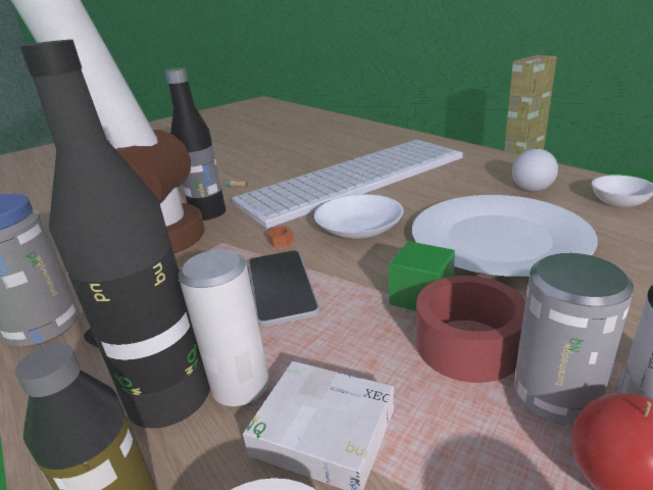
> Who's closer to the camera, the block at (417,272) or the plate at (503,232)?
The block
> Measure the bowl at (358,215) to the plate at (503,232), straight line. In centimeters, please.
21.2 centimetres
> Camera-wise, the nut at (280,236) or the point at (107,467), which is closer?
The point at (107,467)
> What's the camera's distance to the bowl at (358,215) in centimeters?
72.4 centimetres
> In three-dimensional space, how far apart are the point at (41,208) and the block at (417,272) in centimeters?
75.2 centimetres
